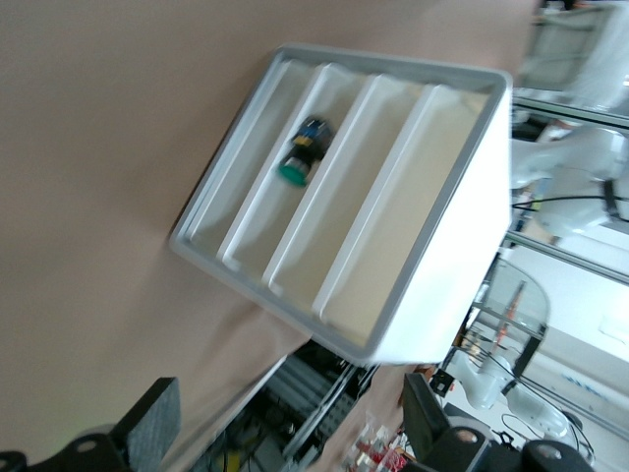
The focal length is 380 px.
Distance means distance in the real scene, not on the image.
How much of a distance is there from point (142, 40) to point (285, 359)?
660 mm

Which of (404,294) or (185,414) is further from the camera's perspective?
(185,414)

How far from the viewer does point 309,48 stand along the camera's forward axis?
0.443m

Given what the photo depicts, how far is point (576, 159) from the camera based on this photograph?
971 millimetres

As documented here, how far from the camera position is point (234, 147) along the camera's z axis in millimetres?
464

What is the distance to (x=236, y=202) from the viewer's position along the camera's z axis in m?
0.455

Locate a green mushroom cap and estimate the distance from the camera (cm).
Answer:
(302,155), 43.4 cm

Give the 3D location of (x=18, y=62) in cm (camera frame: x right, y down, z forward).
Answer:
(-23.1, -13.7, 29.2)

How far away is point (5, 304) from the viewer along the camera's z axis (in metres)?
0.350

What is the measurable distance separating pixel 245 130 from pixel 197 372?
0.386 metres

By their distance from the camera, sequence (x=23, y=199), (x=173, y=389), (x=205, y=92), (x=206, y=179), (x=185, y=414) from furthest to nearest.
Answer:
(x=185, y=414), (x=206, y=179), (x=205, y=92), (x=23, y=199), (x=173, y=389)

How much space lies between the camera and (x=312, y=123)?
17.32 inches

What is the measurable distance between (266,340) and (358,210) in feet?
1.418

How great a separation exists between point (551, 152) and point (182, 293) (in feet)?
3.246

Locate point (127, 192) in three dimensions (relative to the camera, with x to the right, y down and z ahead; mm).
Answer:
(-201, -51, 400)

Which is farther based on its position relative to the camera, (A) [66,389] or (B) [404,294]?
(A) [66,389]

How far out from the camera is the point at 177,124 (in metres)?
0.415

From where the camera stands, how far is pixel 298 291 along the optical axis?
39.1 cm
